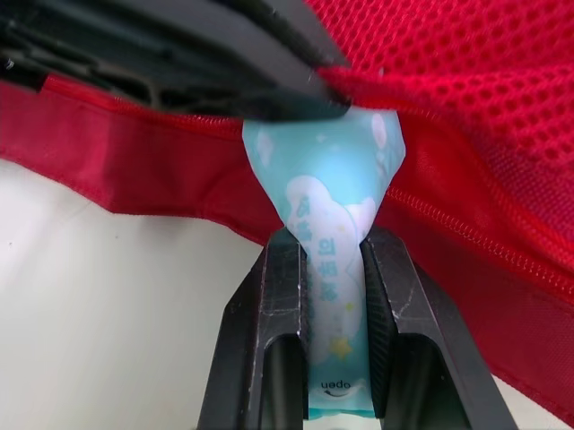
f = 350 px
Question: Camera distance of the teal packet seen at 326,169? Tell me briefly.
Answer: Depth: 7.2 cm.

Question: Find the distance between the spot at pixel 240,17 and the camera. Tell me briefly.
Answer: Looks like 6.1 cm.

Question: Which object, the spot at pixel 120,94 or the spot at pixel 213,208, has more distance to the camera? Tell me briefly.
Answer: the spot at pixel 213,208

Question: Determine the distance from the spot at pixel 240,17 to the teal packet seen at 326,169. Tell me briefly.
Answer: Looks like 3.2 cm.

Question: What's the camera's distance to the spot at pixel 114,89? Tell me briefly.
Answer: About 7.1 cm.

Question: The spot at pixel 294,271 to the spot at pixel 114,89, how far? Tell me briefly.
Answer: Approximately 5.2 cm.

